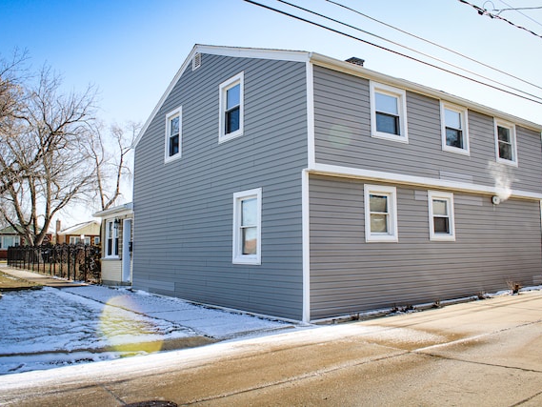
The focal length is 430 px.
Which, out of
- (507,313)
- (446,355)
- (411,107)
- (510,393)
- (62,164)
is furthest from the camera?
(62,164)

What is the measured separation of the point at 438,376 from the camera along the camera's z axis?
16.1 feet

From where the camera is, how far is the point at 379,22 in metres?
9.48

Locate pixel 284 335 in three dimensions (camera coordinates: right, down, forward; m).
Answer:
(0.23, 2.28, 7.43)

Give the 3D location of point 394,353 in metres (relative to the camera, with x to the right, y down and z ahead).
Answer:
(1.73, 2.09, 6.01)

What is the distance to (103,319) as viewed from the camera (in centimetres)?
911

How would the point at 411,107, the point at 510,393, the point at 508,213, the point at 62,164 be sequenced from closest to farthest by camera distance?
the point at 510,393 → the point at 411,107 → the point at 508,213 → the point at 62,164

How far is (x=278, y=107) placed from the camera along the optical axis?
972 centimetres

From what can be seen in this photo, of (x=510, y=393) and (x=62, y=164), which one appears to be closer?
(x=510, y=393)

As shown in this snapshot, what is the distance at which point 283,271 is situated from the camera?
911cm

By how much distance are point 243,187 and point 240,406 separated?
6781 mm

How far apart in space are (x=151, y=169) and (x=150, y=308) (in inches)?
234

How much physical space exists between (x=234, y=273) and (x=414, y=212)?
4.79 meters

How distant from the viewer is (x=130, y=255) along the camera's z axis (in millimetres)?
16605

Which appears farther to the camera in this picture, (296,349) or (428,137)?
(428,137)

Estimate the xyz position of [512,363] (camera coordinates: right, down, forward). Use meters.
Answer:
(3.01, 1.99, 5.30)

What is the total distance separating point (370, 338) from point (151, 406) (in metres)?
3.96

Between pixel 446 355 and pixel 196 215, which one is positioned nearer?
pixel 446 355

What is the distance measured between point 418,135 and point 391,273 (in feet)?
12.2

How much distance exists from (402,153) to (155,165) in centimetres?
845

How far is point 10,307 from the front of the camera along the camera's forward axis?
1072 centimetres

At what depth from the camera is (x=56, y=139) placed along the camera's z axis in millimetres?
28504

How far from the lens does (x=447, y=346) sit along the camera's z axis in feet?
20.7
